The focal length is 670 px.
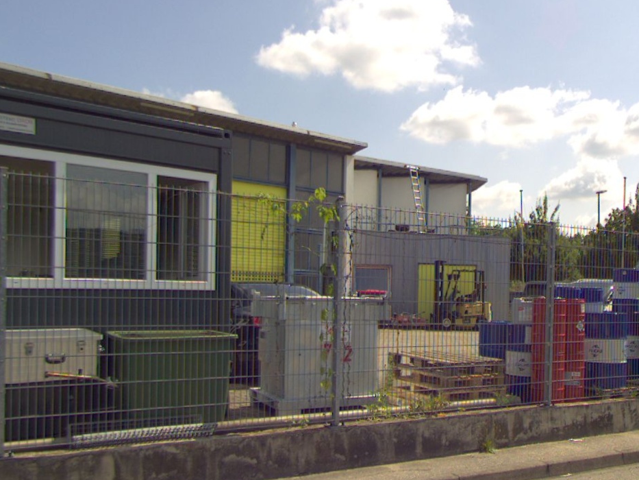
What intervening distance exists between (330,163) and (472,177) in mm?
8092

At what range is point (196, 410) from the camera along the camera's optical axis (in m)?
5.67

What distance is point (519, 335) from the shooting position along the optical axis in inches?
303

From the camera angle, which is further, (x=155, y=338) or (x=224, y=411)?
(x=224, y=411)

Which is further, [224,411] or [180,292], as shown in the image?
[224,411]

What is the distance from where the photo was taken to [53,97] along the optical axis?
19.4ft

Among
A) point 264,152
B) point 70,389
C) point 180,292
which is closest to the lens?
point 180,292

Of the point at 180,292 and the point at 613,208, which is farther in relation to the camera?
the point at 613,208

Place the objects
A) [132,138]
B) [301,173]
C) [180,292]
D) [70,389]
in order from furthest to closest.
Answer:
[301,173] > [132,138] > [70,389] > [180,292]

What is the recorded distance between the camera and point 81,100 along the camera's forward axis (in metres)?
5.99

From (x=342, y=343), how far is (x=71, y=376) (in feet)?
7.11

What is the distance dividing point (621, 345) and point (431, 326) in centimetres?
1373

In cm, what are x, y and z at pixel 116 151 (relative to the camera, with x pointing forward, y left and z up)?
(622, 173, 72)

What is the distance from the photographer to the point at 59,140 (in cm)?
590

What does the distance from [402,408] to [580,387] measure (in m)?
2.83

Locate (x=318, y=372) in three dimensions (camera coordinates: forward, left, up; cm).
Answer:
(654, 0, -124)

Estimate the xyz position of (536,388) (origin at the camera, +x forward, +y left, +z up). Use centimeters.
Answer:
(713, -240, -157)

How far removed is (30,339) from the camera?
525cm

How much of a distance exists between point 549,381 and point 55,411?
4.91m

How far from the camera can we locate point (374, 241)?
998 inches

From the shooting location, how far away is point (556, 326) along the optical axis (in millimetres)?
7319

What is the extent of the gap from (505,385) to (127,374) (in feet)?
14.5

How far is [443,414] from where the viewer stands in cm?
622
